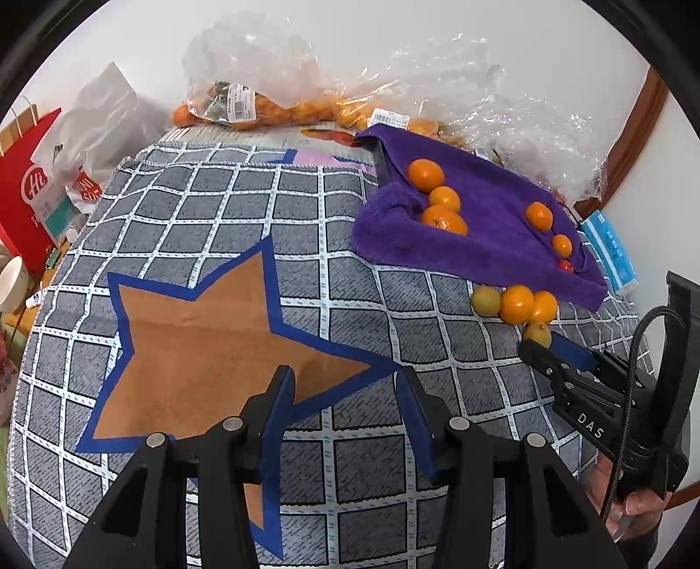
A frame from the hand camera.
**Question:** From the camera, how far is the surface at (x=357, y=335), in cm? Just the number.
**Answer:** 15.7

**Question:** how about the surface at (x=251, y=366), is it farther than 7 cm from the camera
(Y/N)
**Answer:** Y

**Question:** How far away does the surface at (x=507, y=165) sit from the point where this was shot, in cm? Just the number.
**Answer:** 34.2

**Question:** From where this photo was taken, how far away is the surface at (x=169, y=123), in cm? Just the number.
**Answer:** 25.9

